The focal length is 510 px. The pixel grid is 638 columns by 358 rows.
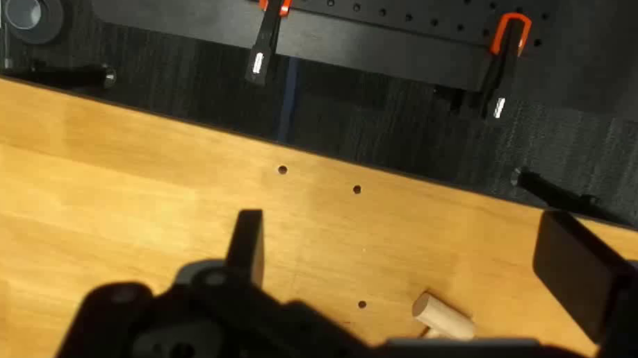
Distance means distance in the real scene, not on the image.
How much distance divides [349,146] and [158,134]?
85.4 centimetres

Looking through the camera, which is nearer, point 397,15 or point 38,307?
point 397,15

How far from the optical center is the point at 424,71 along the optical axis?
1.667 ft

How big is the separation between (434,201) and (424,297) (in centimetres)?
10.3

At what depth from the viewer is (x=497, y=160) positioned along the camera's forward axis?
4.384 feet

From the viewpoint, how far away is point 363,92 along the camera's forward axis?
1307mm

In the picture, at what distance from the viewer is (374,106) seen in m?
1.315

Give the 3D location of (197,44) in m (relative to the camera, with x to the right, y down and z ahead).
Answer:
(-0.309, -0.345, 1.288)

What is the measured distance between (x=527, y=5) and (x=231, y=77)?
92.7 cm

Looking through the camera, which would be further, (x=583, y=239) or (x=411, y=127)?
(x=411, y=127)

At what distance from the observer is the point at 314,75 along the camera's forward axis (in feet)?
4.268

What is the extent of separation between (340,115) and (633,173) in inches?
30.15

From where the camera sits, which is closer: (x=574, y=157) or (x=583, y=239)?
(x=583, y=239)

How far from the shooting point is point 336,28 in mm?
500

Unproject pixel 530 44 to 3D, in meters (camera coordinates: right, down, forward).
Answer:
(0.205, -0.130, 0.497)

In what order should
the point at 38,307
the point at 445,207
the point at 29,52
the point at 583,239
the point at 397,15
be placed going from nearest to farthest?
the point at 583,239
the point at 397,15
the point at 445,207
the point at 38,307
the point at 29,52

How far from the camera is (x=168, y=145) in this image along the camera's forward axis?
20.70 inches

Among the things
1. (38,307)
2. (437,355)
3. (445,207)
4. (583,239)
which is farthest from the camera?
(38,307)

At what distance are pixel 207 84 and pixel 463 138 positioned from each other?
676 millimetres

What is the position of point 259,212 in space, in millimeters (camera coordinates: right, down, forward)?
(-17, 10, 149)

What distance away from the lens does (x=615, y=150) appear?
1.317 m

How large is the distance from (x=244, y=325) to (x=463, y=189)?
469mm

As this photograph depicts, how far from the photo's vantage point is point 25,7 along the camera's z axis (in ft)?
3.985
